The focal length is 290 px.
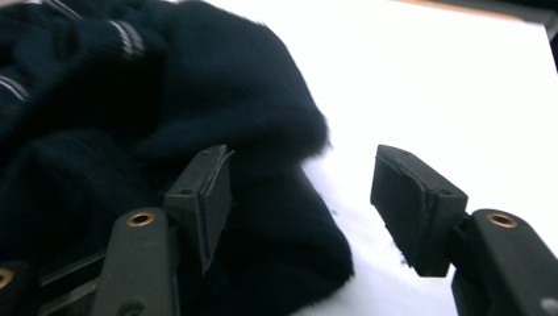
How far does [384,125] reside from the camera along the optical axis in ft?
0.747

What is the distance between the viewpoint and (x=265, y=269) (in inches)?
5.39

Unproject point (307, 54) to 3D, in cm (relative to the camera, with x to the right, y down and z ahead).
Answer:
(3.1, -10.9, 29.9)

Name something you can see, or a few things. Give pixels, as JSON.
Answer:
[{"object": "garment", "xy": [132, 119]}]

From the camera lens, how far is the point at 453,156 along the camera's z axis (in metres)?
0.205

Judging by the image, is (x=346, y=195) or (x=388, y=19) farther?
(x=388, y=19)

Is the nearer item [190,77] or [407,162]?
[407,162]

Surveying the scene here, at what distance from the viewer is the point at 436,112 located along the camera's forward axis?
0.239 m

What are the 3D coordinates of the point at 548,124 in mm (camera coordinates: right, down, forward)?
(220, -28, 231)

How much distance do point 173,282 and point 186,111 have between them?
0.093 metres

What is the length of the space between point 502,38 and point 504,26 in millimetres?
41

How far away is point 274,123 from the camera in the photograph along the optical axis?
0.365 ft

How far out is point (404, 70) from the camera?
0.284 m

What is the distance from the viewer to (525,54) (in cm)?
31.1

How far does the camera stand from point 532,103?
25.0cm

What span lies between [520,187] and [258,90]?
0.612ft

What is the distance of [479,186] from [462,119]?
7.1cm
